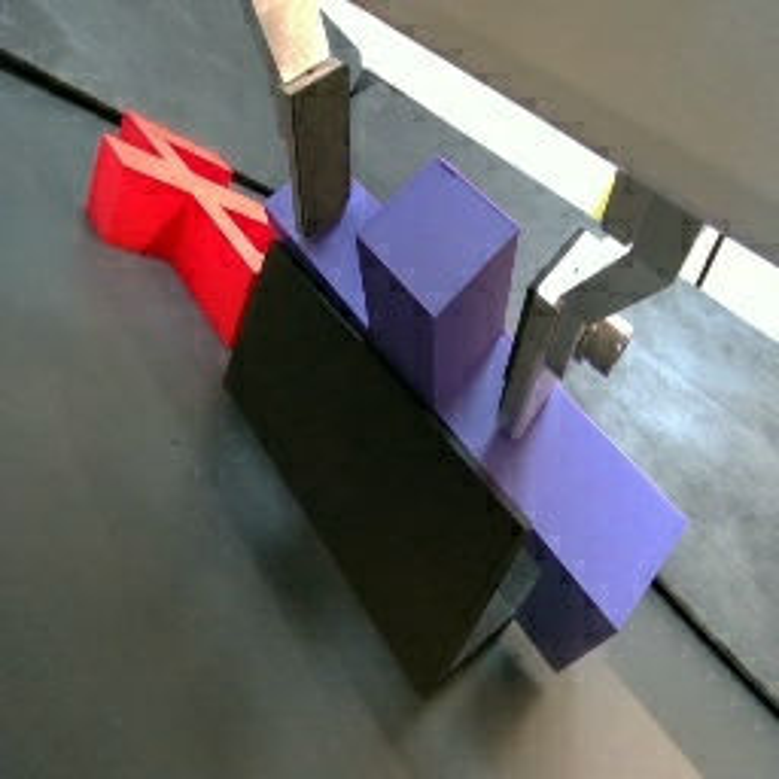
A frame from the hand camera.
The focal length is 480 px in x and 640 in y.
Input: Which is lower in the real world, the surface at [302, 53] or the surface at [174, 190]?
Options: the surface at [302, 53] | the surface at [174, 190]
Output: the surface at [174, 190]
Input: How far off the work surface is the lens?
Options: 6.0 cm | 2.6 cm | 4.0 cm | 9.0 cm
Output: 9.0 cm
